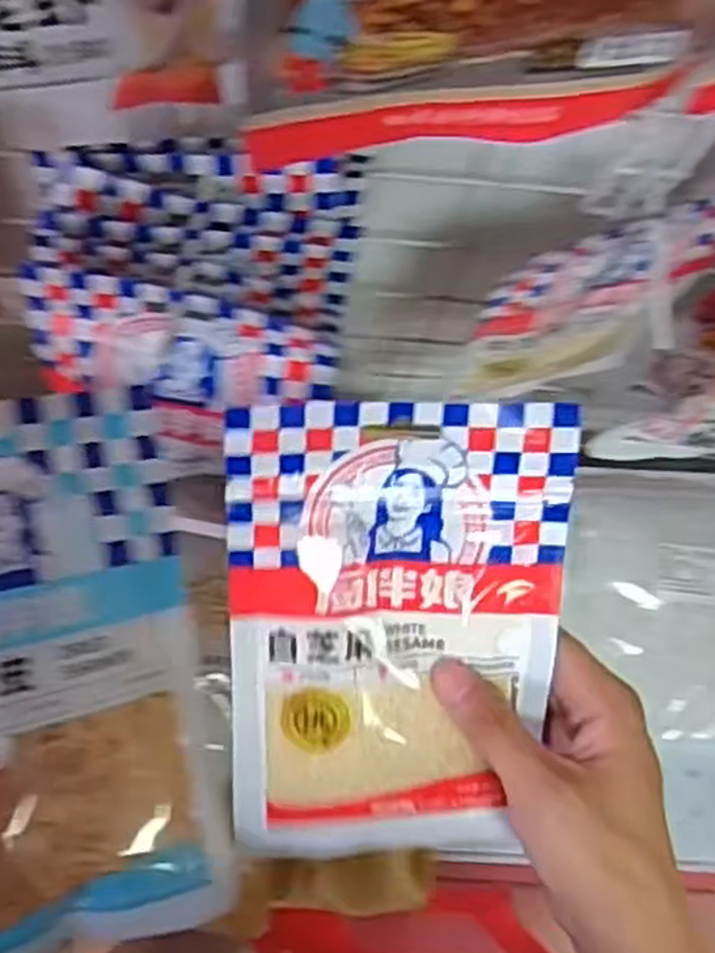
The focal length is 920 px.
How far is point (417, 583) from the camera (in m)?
0.35
